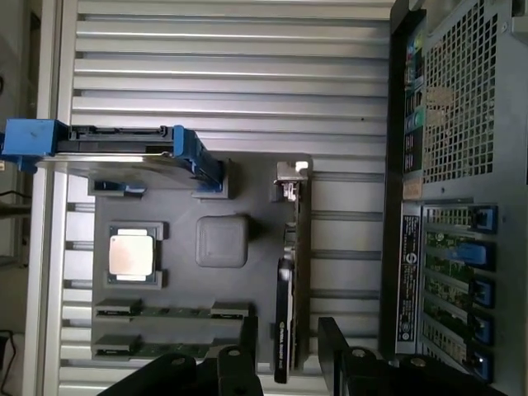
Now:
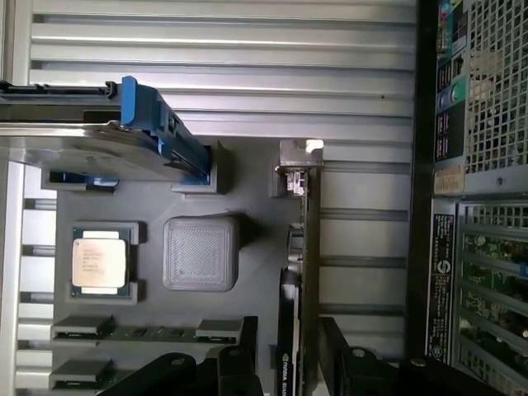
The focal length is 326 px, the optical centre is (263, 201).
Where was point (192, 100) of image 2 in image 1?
[206, 121]
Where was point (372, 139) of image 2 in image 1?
[354, 154]
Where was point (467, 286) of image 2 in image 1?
[429, 274]
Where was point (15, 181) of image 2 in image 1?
[60, 188]
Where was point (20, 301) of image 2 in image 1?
[63, 287]
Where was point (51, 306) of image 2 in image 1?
[90, 291]
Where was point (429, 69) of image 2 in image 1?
[399, 98]
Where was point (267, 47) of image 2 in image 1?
[267, 78]
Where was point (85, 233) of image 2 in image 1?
[119, 230]
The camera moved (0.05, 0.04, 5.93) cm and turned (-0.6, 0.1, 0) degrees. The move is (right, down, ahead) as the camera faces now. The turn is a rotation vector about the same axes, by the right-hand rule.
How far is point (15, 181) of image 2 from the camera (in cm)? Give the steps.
Match in image 1: (60, 188)
Lens distortion: small
Corrected for the turn = (60, 188) rotated by (0.6, -0.1, 0) degrees = (59, 185)
Disparity in x = 59 − 15 = 44 px
Pixels from centre = 59 − 263 = -204 px
Depth = (focal length × move right − pixels from centre × move ahead) / disparity = (326 × 0.05 − (-204) × 5.93) / 44 = (16.3 − (-1209.72)) / 44 = 1226.02 / 44 = 27.9 cm
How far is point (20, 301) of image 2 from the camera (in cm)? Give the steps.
Match in image 1: (63, 287)
Lens distortion: small
Corrected for the turn = (63, 287) rotated by (0.6, -0.1, 0) degrees = (63, 283)
Disparity in x = 63 − 20 = 43 px
Pixels from centre = 63 − 263 = -200 px
Depth = (focal length × move right − pixels from centre × move ahead) / disparity = (326 × 0.05 − (-200) × 5.93) / 43 = (16.3 − (-1186)) / 43 = 1202.3 / 43 = 28.0 cm
